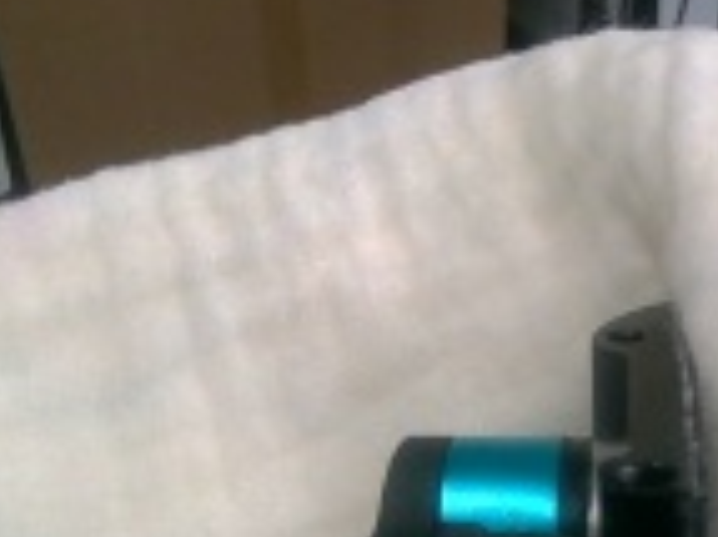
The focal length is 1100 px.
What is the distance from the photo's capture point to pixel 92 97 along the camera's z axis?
175.6 cm

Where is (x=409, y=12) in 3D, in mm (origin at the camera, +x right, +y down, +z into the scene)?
(88, -406, 1809)

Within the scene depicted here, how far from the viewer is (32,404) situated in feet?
0.505

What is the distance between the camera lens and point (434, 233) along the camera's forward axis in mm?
145

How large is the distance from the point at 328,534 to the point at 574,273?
0.046 meters

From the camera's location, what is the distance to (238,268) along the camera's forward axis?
15.2cm

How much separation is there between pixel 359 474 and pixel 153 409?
0.027m

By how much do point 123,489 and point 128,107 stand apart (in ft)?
5.489

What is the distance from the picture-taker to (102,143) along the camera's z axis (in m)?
1.799

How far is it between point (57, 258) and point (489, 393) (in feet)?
0.199

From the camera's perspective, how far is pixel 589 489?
77mm

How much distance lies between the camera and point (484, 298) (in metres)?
0.142

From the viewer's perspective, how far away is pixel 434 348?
0.145 metres

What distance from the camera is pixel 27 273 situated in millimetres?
160

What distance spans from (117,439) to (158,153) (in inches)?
67.07

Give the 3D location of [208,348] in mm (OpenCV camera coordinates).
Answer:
(-19, 11, 151)

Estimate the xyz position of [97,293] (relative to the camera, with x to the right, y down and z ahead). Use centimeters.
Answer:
(-3.3, 0.4, 15.6)
